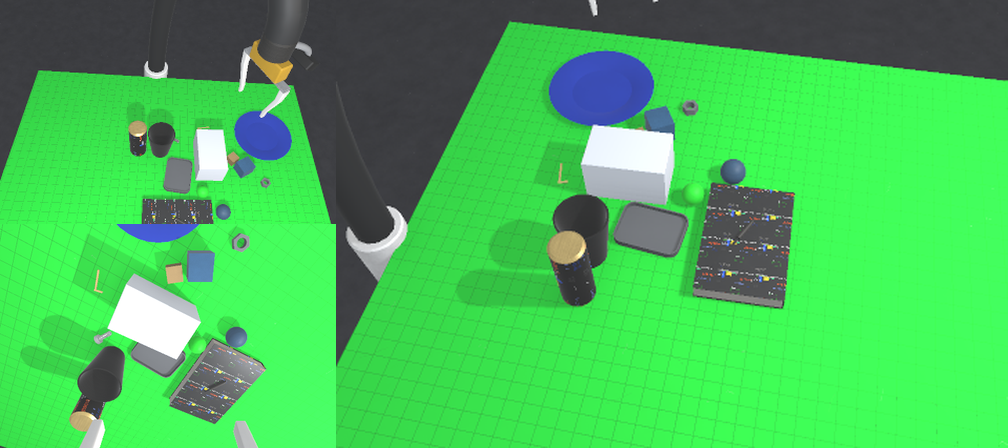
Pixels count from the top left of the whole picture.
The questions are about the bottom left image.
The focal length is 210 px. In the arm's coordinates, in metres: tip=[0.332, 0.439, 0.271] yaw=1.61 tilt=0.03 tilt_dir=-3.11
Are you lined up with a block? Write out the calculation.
Block: pixel (200, 265)
Spot straight below the gripper: (169, 287)
Gap right in the image ≈ 0.049 m
Gap up in the image ≈ 0.047 m
Image right, in the arm's axes = (cos(yaw), sin(yaw)) = (cos(1.61), sin(1.61)) = (-0.039, 0.999)
Image up, in the arm's axes = (-sin(yaw), cos(yaw)) = (-0.999, -0.039)
Move = gap right × image right + gap up × image up = 0.049 × (-0.039, 0.999) + 0.047 × (-0.999, -0.039) = (-0.049, 0.047) m
New position = tip + move = (0.332, 0.439) + (-0.049, 0.047) = (0.283, 0.486) m
Length of the move = √((-0.049)² + 0.047²) = 0.068 m
Lined up (within 0.02 m)? 0.068 ≥ 0.02, so no
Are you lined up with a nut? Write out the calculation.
Nut: pixel (245, 244)
Spot straight below the gripper: (169, 287)
Gap right in the image ≈ 0.127 m
Gap up in the image ≈ 0.077 m
Image right, in the arm's axes = (cos(yaw), sin(yaw)) = (cos(1.61), sin(1.61)) = (-0.039, 0.999)
Image up, in the arm's axes = (-sin(yaw), cos(yaw)) = (-0.999, -0.039)
Move = gap right × image right + gap up × image up = 0.127 × (-0.039, 0.999) + 0.077 × (-0.999, -0.039) = (-0.082, 0.124) m
New position = tip + move = (0.332, 0.439) + (-0.082, 0.124) = (0.250, 0.563) m
Length of the move = √((-0.082)² + 0.124²) = 0.149 m
Lined up (within 0.02 m)? 0.149 ≥ 0.02, so no
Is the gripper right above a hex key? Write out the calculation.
Hex key: pixel (96, 283)
Spot straight below the gripper: (169, 287)
Gap right in the image ≈ -0.139 m
Gap up in the image ≈ 0.008 m
Image right, in the arm's axes = (cos(yaw), sin(yaw)) = (cos(1.61), sin(1.61)) = (-0.039, 0.999)
Image up, in the arm's axes = (-sin(yaw), cos(yaw)) = (-0.999, -0.039)
Move = gap right × image right + gap up × image up = -0.139 × (-0.039, 0.999) + 0.008 × (-0.999, -0.039) = (-0.003, -0.139) m
New position = tip + move = (0.332, 0.439) + (-0.003, -0.139) = (0.329, 0.300) m
Length of the move = √((-0.003)² + (-0.139)²) = 0.139 m
Lined up (within 0.02 m)? 0.139 ≥ 0.02, so no
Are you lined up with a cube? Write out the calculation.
Cube: pixel (174, 273)
Spot straight below the gripper: (169, 287)
Gap right in the image ≈ 0.007 m
Gap up in the image ≈ 0.033 m
Image right, in the arm's axes = (cos(yaw), sin(yaw)) = (cos(1.61), sin(1.61)) = (-0.039, 0.999)
Image up, in the arm's axes = (-sin(yaw), cos(yaw)) = (-0.999, -0.039)
Move = gap right × image right + gap up × image up = 0.007 × (-0.039, 0.999) + 0.033 × (-0.999, -0.039) = (-0.033, 0.006) m
New position = tip + move = (0.332, 0.439) + (-0.033, 0.006) = (0.299, 0.445) m
Length of the move = √((-0.033)² + 0.006²) = 0.034 m
Lined up (within 0.02 m)? 0.034 ≥ 0.02, so no
